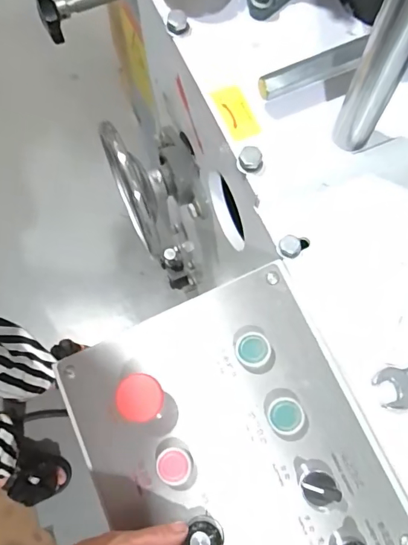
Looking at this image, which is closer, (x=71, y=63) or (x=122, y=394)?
(x=122, y=394)

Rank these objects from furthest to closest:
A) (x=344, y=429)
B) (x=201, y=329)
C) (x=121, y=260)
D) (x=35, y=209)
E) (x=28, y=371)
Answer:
(x=35, y=209)
(x=121, y=260)
(x=28, y=371)
(x=201, y=329)
(x=344, y=429)

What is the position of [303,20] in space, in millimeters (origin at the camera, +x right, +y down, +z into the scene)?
(100, -250, 481)

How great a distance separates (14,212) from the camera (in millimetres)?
1279

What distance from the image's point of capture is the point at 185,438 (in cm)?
35.2

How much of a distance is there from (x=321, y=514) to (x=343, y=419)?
0.077 m

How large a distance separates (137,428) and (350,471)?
0.588 ft

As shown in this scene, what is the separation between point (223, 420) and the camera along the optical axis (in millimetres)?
354

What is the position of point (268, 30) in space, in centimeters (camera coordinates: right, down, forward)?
(6.4, -23.9, 47.7)

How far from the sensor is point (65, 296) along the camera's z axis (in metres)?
1.168

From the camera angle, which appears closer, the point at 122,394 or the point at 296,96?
the point at 122,394

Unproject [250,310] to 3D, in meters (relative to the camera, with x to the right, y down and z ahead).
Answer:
(0.040, 0.036, 0.380)

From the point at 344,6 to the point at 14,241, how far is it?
40.83 inches

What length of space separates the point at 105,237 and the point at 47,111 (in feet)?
1.542

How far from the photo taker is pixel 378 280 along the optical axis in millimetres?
389

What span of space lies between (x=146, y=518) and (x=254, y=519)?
0.291 ft

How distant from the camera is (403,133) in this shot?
42.2cm

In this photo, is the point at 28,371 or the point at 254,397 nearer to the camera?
the point at 254,397

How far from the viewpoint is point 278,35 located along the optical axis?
47.6 cm

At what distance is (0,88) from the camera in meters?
1.420

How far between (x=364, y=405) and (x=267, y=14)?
392 mm

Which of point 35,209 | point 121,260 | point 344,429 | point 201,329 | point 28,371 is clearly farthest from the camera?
point 35,209

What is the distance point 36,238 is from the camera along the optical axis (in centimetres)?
125.2
